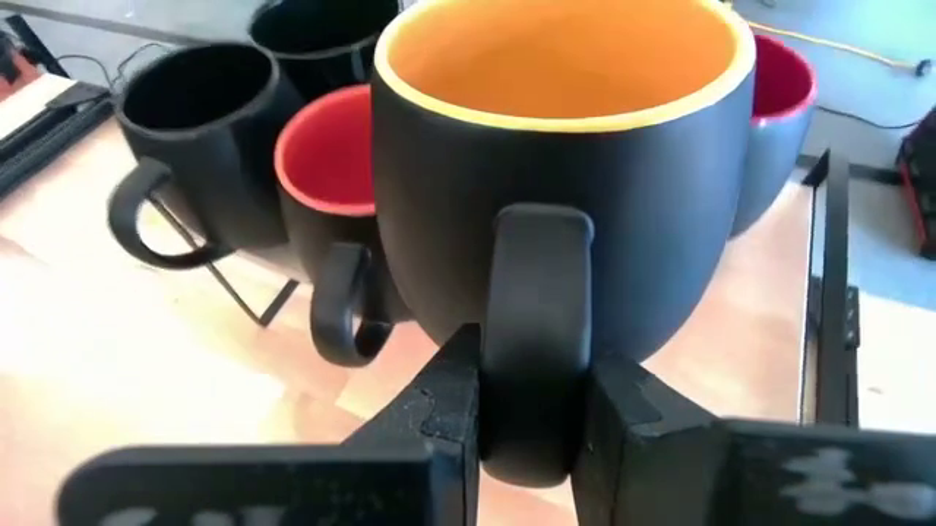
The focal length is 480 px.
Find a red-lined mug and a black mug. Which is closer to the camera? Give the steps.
Red-lined mug: pixel (323, 143), depth ≈ 23.6 cm
Black mug: pixel (209, 103), depth ≈ 29.6 cm
Compare the depths: 23.6 < 29.6
Closer: red-lined mug
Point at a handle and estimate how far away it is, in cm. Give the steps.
Position in the image: (537, 320)
Edge pixels: (522, 483), (550, 204)
Span in the image = √((550 − 522)² + (483 − 204)²) = 280 px
Actual span ≈ 5.4 cm
Distance = focal length × actual span ÷ span in the image = 480 × 5.4 ÷ 280 = 9.3 cm
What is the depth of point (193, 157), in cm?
24.5
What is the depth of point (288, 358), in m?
0.453
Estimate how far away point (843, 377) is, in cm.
21.7
